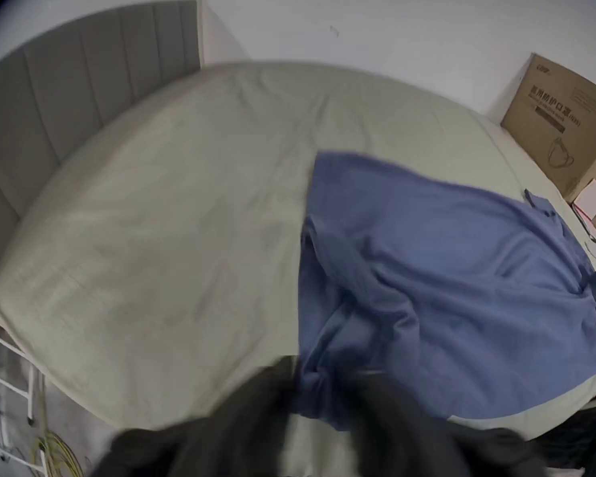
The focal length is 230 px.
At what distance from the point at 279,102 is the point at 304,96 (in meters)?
0.079

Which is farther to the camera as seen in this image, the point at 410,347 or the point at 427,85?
the point at 427,85

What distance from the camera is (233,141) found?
0.322 meters

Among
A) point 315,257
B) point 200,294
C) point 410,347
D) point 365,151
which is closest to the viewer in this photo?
point 410,347

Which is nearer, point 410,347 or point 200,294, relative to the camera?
point 410,347

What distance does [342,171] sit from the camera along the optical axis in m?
0.282

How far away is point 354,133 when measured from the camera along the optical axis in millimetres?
357

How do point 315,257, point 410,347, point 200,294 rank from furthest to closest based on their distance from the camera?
point 315,257
point 200,294
point 410,347

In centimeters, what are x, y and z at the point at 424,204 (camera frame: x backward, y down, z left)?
(-25.3, -4.6, -15.5)

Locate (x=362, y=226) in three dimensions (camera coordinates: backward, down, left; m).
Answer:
(-0.229, -0.013, -0.066)

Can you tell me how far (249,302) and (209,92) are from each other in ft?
1.857

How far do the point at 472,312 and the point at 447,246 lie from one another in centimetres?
8.1

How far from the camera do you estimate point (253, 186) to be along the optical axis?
257mm

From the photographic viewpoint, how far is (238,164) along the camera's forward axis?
0.284 meters

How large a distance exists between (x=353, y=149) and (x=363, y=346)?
0.274 m

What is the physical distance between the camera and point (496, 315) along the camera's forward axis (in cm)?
15.1

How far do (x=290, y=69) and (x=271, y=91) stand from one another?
32.3 centimetres

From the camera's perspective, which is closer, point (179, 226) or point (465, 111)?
point (179, 226)

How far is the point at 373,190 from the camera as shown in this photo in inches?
10.37

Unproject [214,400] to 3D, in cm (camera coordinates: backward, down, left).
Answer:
(-12.6, 11.0, 6.1)

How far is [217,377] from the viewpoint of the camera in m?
0.137

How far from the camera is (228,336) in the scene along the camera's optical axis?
157 millimetres

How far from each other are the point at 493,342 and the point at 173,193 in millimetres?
378
